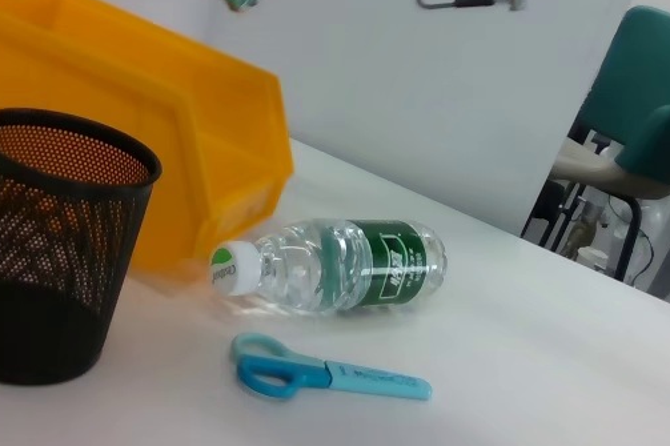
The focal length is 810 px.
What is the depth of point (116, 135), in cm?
40.3
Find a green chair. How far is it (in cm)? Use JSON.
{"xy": [665, 127], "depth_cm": 133.1}
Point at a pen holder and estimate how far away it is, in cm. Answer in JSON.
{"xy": [32, 240], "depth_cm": 34.7}
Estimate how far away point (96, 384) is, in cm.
38.6
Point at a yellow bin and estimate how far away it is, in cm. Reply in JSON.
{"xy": [120, 108], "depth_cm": 46.7}
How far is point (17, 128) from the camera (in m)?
0.385
